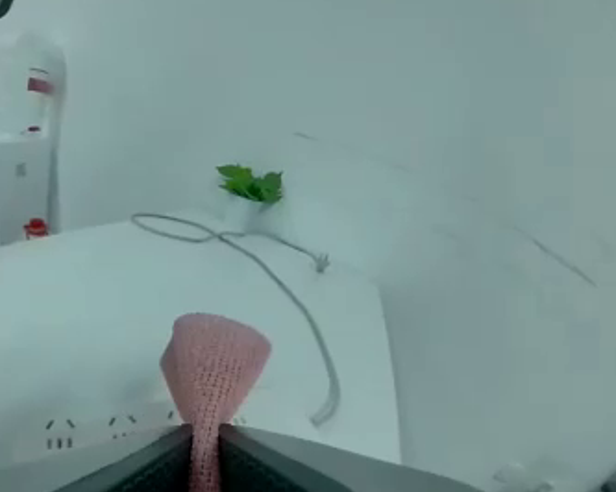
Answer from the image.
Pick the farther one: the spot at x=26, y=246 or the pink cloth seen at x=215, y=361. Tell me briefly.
The spot at x=26, y=246 is deeper.
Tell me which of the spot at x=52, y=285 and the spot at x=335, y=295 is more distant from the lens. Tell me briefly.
That would be the spot at x=335, y=295.
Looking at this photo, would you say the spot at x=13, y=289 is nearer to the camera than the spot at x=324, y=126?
yes
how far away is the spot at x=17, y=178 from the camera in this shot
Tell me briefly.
783 mm.
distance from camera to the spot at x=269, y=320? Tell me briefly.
Depth: 400 mm.
